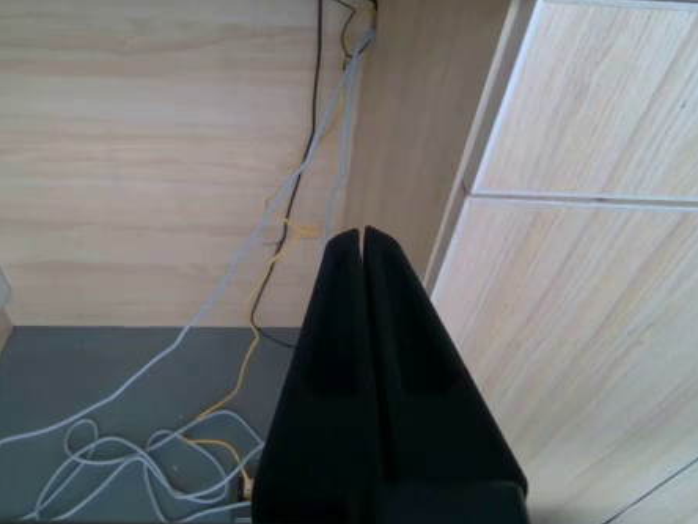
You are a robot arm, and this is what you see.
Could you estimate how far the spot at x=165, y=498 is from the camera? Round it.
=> Approximately 98 centimeters
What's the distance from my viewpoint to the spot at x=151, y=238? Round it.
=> Approximately 102 centimeters
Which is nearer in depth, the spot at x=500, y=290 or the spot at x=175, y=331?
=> The spot at x=500, y=290
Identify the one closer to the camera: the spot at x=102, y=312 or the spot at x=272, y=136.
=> The spot at x=272, y=136
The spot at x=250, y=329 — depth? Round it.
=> Approximately 123 centimeters
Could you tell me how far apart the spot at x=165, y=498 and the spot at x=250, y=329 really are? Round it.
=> Approximately 40 centimeters
